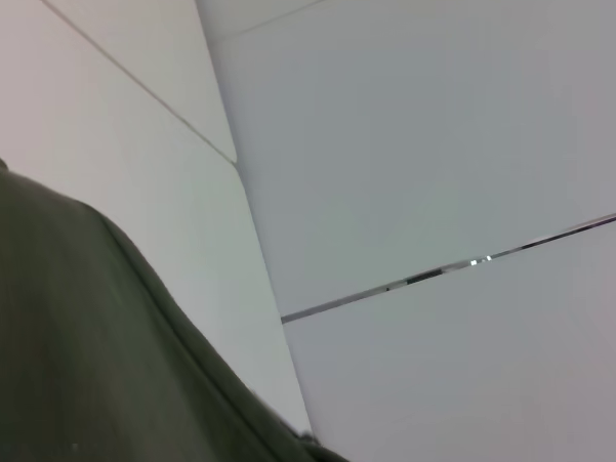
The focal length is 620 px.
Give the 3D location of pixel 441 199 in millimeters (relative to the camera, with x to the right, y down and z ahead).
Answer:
(146, -35, 688)

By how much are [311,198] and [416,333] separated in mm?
193

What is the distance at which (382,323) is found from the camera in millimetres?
684

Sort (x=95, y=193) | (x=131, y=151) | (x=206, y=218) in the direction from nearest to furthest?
(x=95, y=193) → (x=131, y=151) → (x=206, y=218)

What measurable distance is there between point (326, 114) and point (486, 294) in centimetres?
27.3

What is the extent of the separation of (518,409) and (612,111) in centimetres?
32.2

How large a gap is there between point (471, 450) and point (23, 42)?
1.807 ft

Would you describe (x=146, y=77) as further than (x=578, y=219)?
No

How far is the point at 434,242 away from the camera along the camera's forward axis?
0.683 meters

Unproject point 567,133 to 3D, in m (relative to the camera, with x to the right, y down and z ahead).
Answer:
(0.271, -0.102, 0.666)

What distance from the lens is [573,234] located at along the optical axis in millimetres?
653

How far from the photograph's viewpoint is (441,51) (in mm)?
711

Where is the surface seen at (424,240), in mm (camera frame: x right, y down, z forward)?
(128, 10, 686)

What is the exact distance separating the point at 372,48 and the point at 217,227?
0.301 m

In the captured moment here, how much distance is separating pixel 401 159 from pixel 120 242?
1.398 ft

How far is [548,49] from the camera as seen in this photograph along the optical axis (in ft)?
2.238

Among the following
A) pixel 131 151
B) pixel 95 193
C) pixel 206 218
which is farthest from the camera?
pixel 206 218

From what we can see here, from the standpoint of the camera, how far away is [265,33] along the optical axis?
30.32 inches

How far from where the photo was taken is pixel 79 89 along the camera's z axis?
0.398m

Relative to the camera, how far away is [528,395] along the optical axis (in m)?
0.640

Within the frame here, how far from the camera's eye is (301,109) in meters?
0.744

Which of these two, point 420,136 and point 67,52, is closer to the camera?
point 67,52
